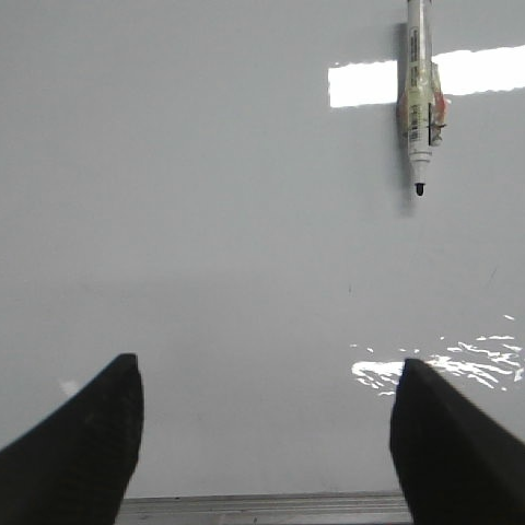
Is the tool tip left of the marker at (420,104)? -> Yep
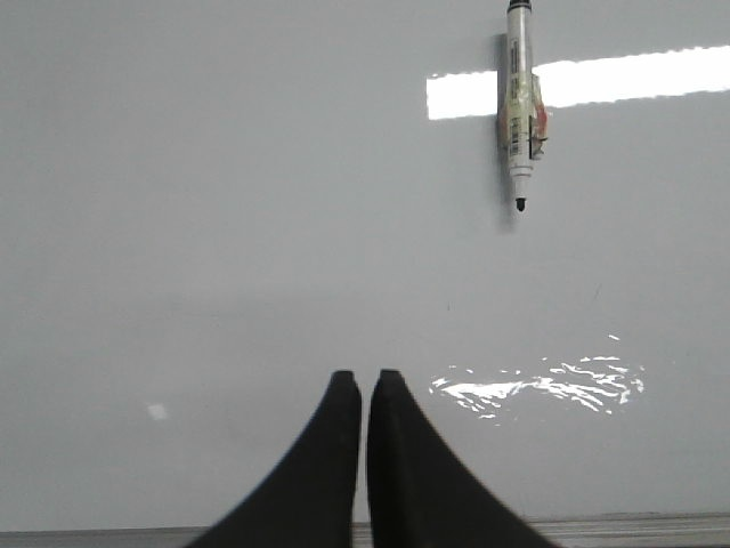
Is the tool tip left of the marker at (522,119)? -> Yep
